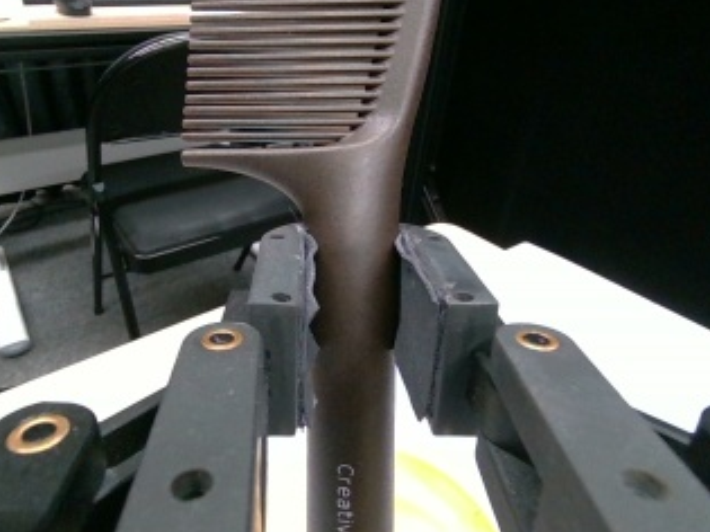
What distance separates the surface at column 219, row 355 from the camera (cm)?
6.9 cm.

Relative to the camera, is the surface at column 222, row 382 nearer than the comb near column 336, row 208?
Yes.

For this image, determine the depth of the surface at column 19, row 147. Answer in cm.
The camera is 124.3 cm from the surface at column 19, row 147.

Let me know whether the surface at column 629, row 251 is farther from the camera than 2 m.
No.

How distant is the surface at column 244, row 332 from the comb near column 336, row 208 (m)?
0.034 m or so.

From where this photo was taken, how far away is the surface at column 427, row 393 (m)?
It's roughly 0.086 m from the lens.

